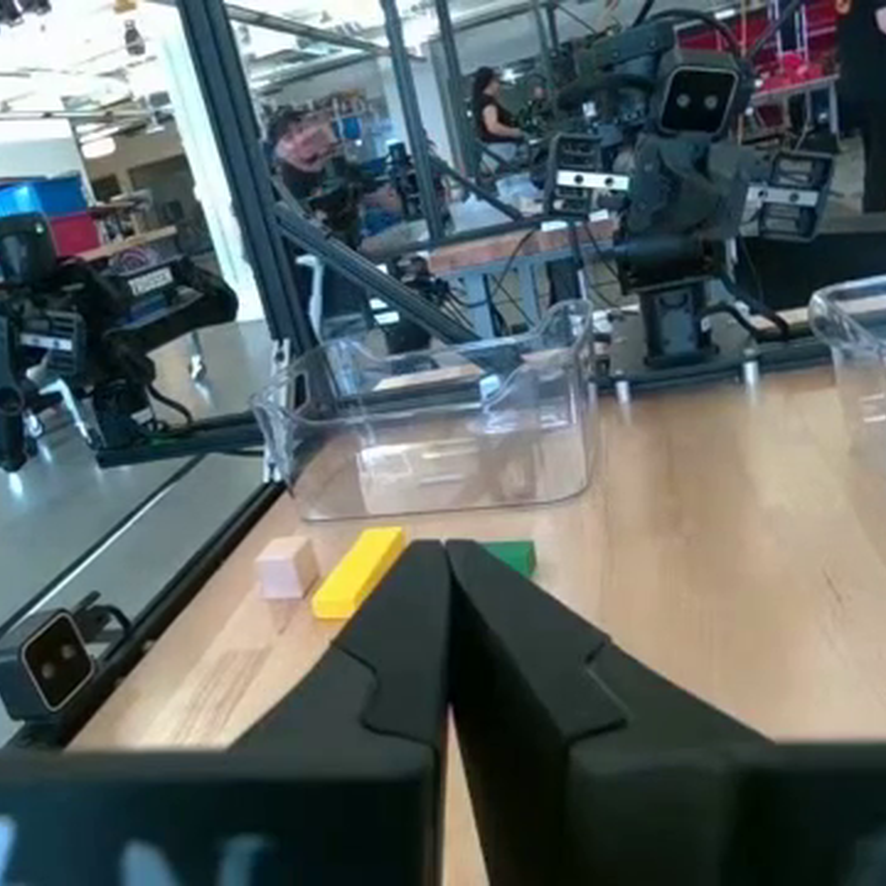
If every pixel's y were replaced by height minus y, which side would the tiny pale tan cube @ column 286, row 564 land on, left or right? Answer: Left
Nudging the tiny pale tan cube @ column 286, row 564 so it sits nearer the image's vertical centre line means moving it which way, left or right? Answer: Right
